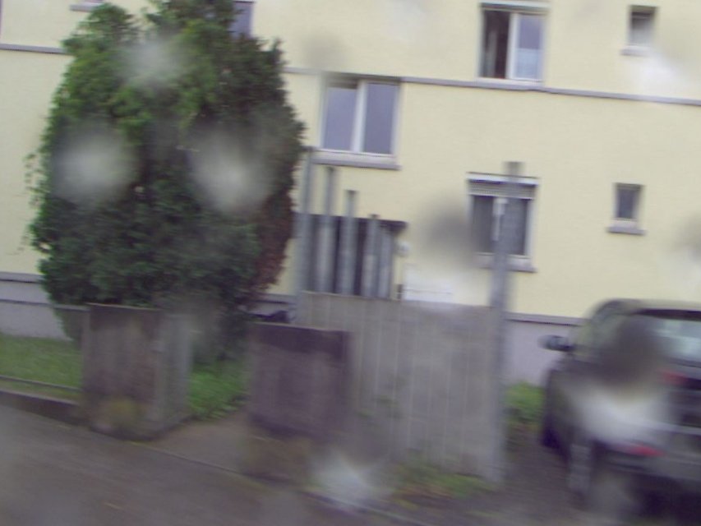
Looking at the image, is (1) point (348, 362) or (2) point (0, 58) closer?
(1) point (348, 362)

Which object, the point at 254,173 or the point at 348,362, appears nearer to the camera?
the point at 348,362

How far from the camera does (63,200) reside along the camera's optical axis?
32.4 ft

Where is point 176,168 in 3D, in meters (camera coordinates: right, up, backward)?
(-1.90, 1.00, -9.53)

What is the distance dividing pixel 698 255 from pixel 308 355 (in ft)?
30.0

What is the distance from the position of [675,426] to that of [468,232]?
8.64m

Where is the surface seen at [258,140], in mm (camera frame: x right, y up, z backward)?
(-1008, 1328, -9605)

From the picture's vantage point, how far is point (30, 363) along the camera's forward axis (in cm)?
864

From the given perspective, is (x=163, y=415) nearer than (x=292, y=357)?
No

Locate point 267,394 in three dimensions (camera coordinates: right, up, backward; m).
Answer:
(-0.55, -0.86, -5.60)

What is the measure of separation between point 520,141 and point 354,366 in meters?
8.06

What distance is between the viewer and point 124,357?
6422mm

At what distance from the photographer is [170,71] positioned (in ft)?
30.3

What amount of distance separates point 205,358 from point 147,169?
221cm

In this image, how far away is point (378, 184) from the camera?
13271 mm

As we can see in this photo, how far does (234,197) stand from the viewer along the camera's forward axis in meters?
9.59

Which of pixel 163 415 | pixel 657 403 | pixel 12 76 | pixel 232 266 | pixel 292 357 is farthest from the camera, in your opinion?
pixel 12 76

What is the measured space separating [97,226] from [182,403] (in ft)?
10.5

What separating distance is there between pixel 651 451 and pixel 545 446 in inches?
119

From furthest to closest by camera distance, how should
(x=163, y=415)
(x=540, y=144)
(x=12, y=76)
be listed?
(x=12, y=76)
(x=540, y=144)
(x=163, y=415)

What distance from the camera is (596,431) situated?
4.77 meters

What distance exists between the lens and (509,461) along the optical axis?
6.68 metres

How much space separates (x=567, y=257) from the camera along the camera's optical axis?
12.8m
